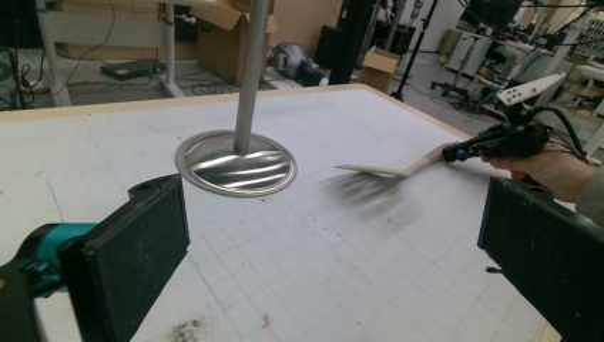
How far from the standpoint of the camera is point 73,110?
0.406m

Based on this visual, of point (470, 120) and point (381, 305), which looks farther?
point (470, 120)

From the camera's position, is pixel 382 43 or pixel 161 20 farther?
pixel 382 43

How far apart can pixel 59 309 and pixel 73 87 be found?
6.401 ft

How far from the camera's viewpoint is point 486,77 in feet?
11.850

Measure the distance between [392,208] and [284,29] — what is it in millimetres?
2871

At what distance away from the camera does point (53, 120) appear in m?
0.378

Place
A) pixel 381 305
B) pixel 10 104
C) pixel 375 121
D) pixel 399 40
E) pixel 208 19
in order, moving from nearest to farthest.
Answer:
pixel 381 305, pixel 375 121, pixel 10 104, pixel 208 19, pixel 399 40

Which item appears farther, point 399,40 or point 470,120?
point 399,40

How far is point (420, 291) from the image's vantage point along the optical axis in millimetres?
281

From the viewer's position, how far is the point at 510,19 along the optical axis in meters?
3.062

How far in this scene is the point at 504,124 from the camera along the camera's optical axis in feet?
1.573

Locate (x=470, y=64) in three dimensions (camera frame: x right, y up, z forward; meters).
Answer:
(1.969, 1.241, 3.589)

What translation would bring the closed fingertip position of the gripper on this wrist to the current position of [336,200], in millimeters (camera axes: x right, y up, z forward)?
(32, -27, 256)

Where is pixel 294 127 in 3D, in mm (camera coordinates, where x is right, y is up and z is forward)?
(-13, 72, 510)

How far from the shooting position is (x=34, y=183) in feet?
0.944

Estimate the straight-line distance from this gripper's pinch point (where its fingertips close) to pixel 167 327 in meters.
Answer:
0.169

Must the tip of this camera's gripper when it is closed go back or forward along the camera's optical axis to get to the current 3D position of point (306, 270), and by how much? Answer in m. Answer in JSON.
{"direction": "forward", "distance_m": 0.160}

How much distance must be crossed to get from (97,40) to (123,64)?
408 mm

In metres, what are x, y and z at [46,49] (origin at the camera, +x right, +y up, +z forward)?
(-1.255, 0.598, 1.504)

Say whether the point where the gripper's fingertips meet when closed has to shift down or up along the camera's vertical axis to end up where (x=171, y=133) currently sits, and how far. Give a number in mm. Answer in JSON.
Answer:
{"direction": "up", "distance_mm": 58}

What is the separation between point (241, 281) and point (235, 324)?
0.117 feet

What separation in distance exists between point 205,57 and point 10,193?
7.530 ft

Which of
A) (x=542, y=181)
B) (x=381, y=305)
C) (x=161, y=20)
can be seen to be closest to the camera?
(x=381, y=305)

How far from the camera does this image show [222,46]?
2.170 m

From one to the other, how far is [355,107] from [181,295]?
52.3 cm

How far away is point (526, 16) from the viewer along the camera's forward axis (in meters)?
3.452
